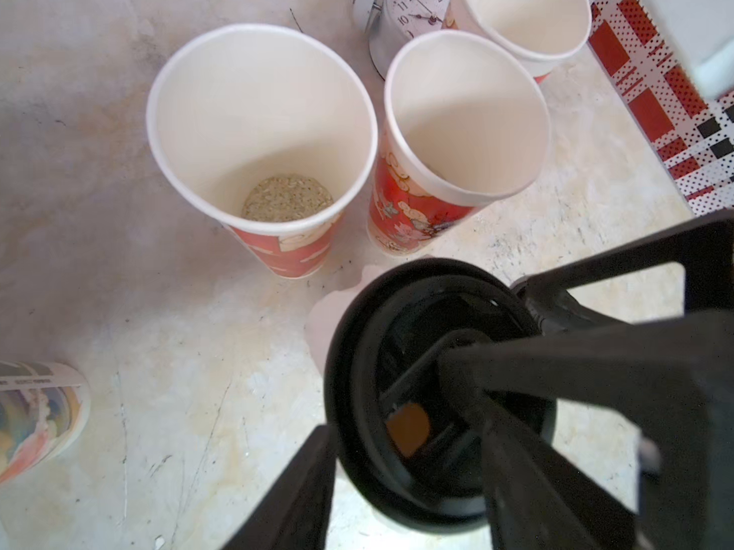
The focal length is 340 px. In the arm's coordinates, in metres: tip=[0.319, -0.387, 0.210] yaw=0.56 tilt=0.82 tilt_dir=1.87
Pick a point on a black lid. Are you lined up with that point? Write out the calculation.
Black lid: at (368, 370)
Where the gripper would land if lowered vertically: (401, 437)
Offset right in the image ≈ -0.010 m
Offset up in the image ≈ 0.018 m
Image right, in the arm's axes = (cos(yaw), sin(yaw)) = (cos(0.56), sin(0.56)) = (0.847, 0.531)
Image up, in the arm's axes = (-sin(yaw), cos(yaw)) = (-0.531, 0.847)
Move = offset right × image right + offset up × image up = -0.010 × (0.847, 0.531) + 0.018 × (-0.531, 0.847) = (-0.018, 0.010) m
Target = tip + move = (0.319, -0.387) + (-0.018, 0.010) = (0.301, -0.377) m
Distance to move = √((-0.018)² + 0.010²) = 0.021 m
Lined up (within 0.02 m)? 0.021 ≥ 0.02, so no
